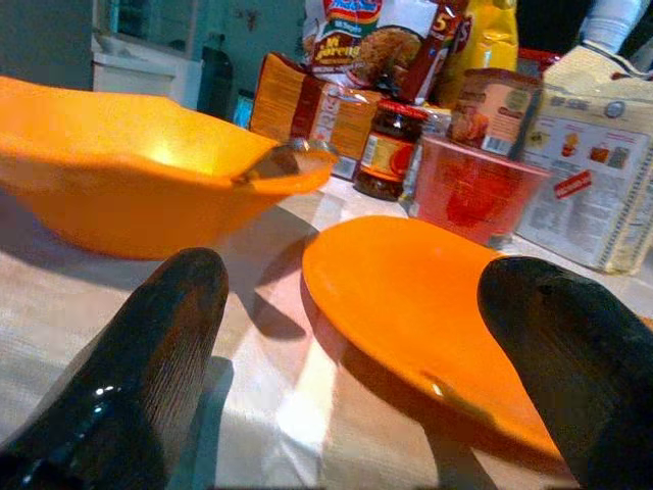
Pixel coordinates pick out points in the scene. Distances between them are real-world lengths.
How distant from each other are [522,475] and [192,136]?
27.3 centimetres

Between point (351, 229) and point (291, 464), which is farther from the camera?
point (351, 229)

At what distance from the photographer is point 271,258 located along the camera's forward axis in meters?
0.239

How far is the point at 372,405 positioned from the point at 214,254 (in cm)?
8.8

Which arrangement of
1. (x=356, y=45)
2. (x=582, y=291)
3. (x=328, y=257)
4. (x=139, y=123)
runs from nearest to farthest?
(x=582, y=291), (x=328, y=257), (x=139, y=123), (x=356, y=45)

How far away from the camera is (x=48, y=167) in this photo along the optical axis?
0.133 m

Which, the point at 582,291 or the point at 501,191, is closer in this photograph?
the point at 582,291

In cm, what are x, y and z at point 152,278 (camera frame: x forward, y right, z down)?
(8.2, -3.5, 0.8)

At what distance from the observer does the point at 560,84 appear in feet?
1.524

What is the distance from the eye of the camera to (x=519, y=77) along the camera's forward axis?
0.392 m

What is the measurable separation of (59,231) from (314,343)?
0.412 ft

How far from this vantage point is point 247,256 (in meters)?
0.234

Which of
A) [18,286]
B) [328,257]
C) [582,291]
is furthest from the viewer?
[328,257]

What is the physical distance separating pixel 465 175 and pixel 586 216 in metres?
0.159

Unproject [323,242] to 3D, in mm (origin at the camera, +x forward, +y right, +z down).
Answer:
(250, -2, 2)

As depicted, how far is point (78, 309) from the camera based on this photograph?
156 mm

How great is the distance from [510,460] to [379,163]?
38.1 cm

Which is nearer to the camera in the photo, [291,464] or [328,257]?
[291,464]

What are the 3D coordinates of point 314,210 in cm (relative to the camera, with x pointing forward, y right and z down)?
(35.9, -1.0, -2.5)

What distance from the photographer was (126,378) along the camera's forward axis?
0.187ft

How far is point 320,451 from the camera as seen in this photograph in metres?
0.130

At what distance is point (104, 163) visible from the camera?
4.96 inches

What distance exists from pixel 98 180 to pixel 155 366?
10.1cm
